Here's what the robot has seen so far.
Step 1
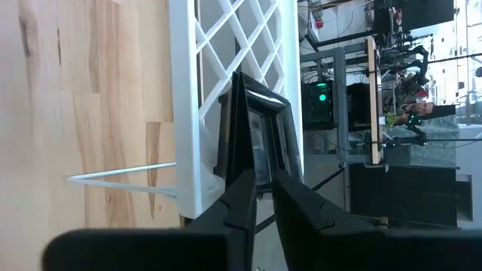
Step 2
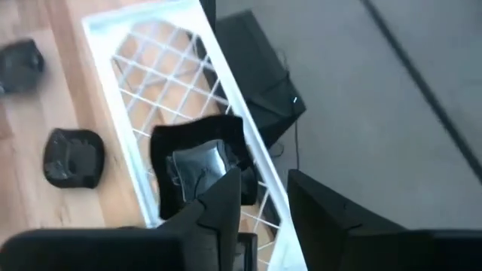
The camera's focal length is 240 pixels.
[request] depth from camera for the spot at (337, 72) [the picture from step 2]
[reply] Depth: 1.49 m.
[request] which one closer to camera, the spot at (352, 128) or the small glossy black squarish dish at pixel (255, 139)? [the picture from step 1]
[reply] The small glossy black squarish dish at pixel (255, 139) is nearer the lens.
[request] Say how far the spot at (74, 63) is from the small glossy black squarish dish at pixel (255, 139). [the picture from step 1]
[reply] Somewhere around 0.18 m.
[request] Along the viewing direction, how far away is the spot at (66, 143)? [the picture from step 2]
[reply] Around 0.37 m.
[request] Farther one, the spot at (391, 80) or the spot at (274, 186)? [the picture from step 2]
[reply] The spot at (391, 80) is farther.
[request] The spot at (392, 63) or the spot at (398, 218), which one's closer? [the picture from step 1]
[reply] The spot at (392, 63) is closer to the camera.
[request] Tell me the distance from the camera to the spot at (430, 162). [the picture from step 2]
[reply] Roughly 1.39 m from the viewpoint.
